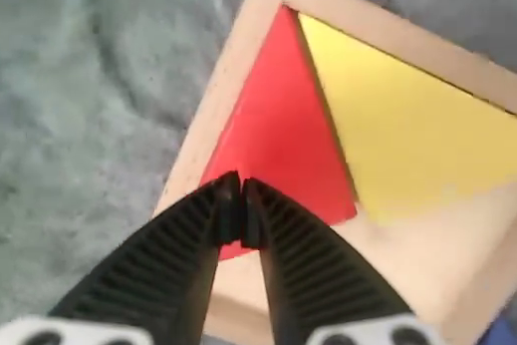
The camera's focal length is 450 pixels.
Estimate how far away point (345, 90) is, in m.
0.13
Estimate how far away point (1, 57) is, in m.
0.14
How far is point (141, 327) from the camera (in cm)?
7.6
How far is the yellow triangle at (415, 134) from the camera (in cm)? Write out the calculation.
Real size ≈ 4.6 cm
Edges: (374, 218), (441, 81)
Apparent size = √((441 − 374)² + (218 − 81)²) = 153 px
Depth = focal length × real size / apparent size = 450 × 4.6 / 153 = 13.5 cm
